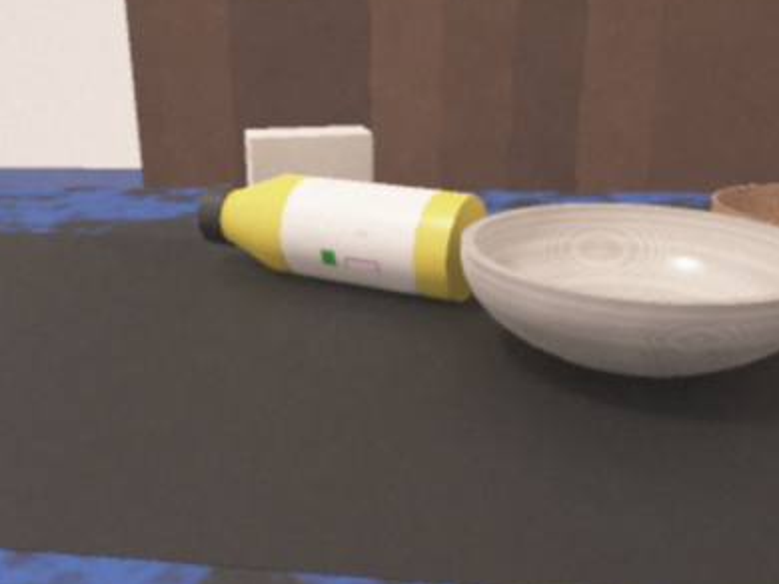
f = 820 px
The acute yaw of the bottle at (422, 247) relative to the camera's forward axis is 62°.
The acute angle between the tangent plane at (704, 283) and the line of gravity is 50°.
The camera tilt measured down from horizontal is 19°.
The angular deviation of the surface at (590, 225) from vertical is 12°.
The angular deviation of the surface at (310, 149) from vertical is 0°.
